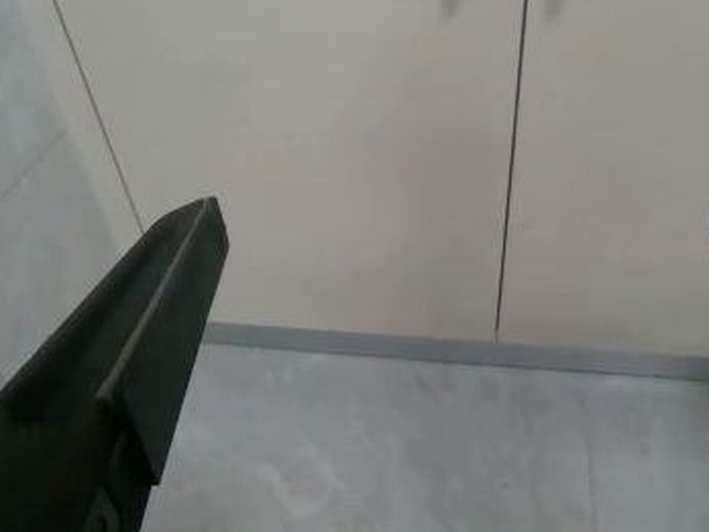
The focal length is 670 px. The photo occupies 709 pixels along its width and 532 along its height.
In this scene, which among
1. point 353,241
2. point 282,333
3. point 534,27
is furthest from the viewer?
point 282,333

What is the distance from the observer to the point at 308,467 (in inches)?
31.60

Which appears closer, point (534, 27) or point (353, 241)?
point (534, 27)

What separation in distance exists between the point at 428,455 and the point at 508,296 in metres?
0.223

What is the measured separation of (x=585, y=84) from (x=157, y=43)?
1.202 feet

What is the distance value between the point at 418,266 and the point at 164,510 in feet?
1.331

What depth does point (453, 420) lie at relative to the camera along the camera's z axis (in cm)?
82.6

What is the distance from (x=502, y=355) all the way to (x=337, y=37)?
490 mm

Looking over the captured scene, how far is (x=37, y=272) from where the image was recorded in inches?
25.27

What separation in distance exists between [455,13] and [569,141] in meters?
0.156

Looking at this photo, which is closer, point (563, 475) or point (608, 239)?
point (608, 239)

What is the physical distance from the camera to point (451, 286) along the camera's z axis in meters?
0.726

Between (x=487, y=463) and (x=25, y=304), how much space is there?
52.0 centimetres

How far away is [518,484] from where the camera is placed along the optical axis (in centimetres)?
75.9

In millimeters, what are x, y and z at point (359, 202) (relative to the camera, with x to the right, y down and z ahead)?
(6, -64, 666)

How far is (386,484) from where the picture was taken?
0.778m

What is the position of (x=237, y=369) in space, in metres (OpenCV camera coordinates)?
(-0.155, 0.139, 0.912)

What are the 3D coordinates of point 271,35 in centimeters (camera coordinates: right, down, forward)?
(-6.8, -19.3, 55.5)

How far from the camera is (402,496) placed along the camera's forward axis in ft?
2.508

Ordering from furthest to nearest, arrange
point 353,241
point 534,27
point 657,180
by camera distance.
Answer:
point 353,241 > point 657,180 > point 534,27

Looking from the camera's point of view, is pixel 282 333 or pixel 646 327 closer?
pixel 646 327

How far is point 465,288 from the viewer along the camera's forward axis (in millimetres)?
725

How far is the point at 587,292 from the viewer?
0.697 metres
